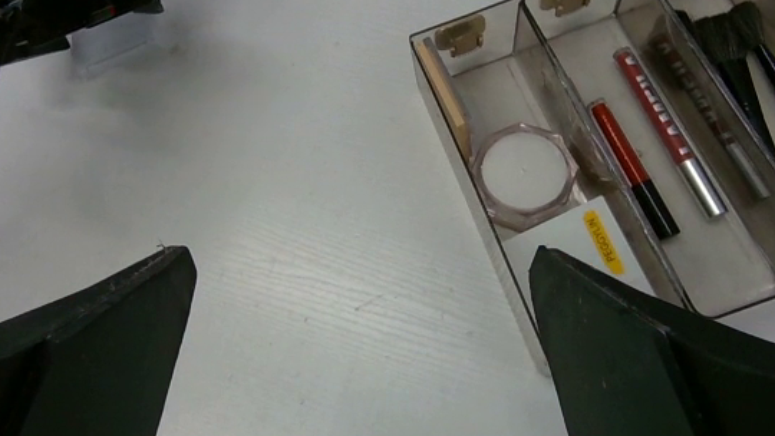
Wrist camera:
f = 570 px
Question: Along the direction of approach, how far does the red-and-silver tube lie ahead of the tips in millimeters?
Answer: Roughly 185 mm

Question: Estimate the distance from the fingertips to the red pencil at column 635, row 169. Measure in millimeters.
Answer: Roughly 284 mm

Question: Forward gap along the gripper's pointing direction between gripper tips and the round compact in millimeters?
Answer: Roughly 160 mm

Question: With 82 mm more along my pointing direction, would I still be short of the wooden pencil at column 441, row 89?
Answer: Yes

